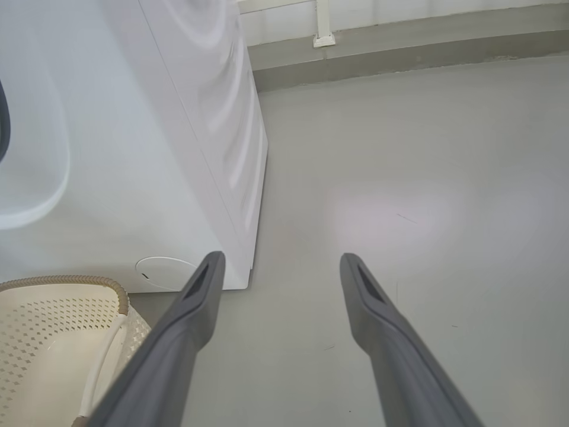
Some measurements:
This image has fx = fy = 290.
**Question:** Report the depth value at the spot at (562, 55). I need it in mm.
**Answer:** Estimated at 751 mm.

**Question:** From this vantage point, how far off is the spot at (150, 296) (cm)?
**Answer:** Estimated at 47 cm.

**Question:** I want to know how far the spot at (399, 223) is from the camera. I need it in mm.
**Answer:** Looks like 490 mm.

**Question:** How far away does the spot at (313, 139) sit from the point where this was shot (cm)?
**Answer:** That's 70 cm.

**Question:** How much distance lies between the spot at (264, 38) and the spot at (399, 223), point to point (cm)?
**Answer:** ~83 cm

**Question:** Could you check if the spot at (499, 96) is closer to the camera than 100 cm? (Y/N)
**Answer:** Y

